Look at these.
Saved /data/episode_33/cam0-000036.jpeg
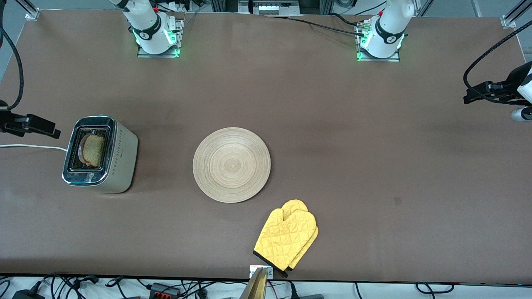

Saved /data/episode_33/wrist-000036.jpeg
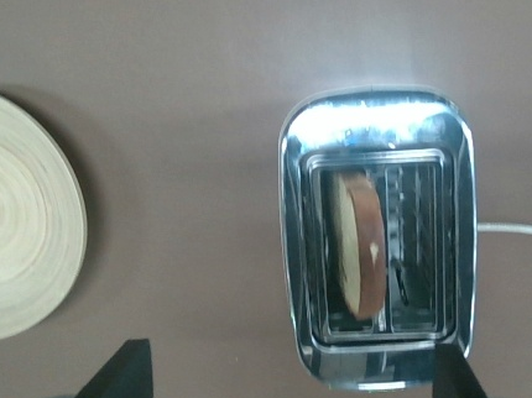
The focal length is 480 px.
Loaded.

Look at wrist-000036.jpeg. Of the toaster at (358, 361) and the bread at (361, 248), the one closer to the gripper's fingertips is the bread.
